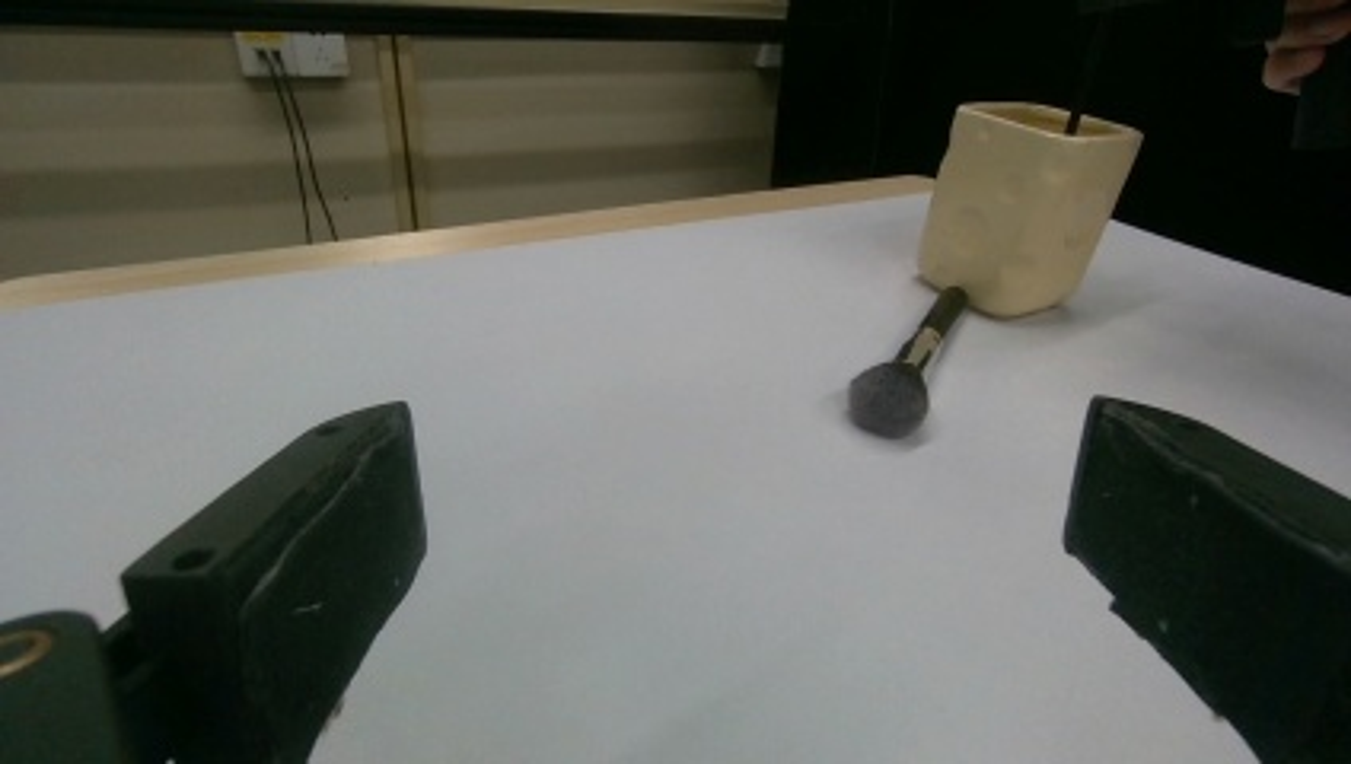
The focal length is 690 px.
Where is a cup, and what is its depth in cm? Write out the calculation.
Location: (1030, 205)
Endpoints: (934, 183), (1101, 233)
Size in the image = √((1101 - 934)² + (233 - 183)²) = 174 px
Real size ≈ 9.9 cm
Depth = focal length × real size / size in the image = 690 × 9.9 / 174 = 39.3 cm
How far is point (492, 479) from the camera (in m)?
0.26
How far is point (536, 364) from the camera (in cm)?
32.8
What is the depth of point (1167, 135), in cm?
93.5
